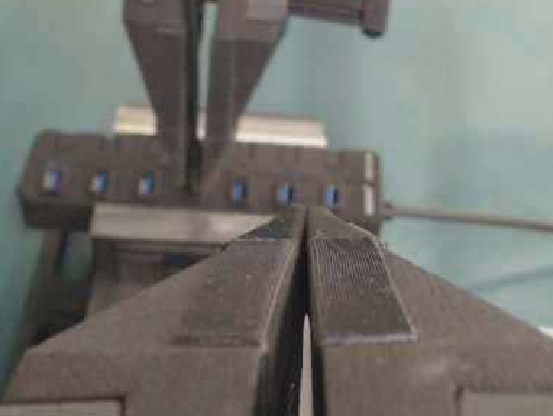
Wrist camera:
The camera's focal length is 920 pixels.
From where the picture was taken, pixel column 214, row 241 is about 39 cm away.
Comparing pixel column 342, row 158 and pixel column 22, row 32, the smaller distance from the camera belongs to pixel column 342, row 158.
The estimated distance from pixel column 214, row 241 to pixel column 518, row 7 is 31 cm.
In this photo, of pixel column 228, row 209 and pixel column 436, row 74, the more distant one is pixel column 436, row 74.
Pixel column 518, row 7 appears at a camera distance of 59 cm.
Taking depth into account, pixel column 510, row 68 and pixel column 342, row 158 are 17 cm apart.
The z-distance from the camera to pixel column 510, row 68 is 55 cm.
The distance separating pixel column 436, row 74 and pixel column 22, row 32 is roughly 25 cm.
